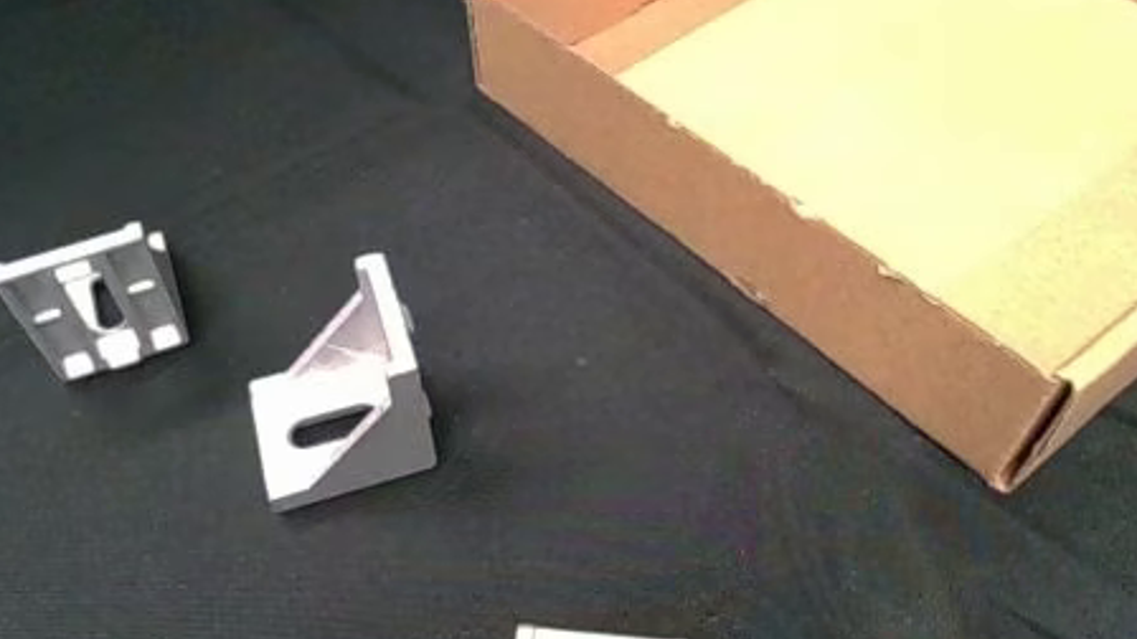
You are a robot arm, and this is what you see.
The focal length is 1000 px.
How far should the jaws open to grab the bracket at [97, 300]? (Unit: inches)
1.4 inches
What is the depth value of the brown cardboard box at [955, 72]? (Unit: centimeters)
31.7 centimeters
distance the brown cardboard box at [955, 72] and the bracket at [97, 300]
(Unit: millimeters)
266 millimeters
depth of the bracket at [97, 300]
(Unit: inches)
9.7 inches
